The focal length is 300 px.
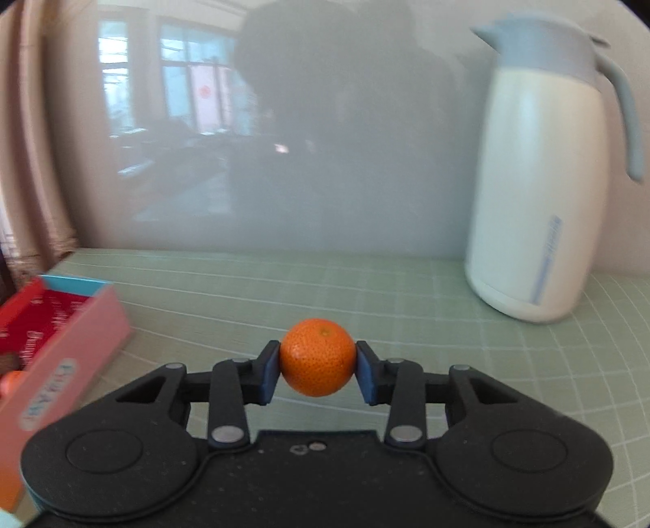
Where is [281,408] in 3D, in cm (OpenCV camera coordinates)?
(-2.5, 8.8, 18.7)

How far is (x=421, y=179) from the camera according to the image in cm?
32.0

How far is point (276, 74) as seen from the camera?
11.84 inches

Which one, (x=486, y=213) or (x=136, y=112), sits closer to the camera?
(x=486, y=213)

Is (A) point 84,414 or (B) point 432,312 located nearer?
(A) point 84,414

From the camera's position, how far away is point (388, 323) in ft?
0.828

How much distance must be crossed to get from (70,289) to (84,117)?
388 mm

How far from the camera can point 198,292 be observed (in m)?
0.315

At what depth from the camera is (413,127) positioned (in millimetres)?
294

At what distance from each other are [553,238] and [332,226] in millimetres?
260

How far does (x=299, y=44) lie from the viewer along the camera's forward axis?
27.5 centimetres

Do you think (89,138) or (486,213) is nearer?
(486,213)

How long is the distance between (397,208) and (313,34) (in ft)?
0.763

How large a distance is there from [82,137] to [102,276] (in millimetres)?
316

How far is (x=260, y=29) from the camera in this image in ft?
0.895

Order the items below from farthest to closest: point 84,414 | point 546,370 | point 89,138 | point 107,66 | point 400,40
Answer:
point 89,138 → point 107,66 → point 400,40 → point 546,370 → point 84,414

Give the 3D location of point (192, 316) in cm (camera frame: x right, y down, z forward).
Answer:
(-12.4, 4.0, 27.9)

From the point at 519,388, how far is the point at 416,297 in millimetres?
134

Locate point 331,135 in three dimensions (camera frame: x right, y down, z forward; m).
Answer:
(0.015, -0.162, 0.324)

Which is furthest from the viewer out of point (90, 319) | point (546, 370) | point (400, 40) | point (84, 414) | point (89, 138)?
point (89, 138)

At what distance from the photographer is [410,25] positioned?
9.14 inches

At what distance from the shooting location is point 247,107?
330 mm

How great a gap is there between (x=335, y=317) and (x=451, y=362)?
10.7cm
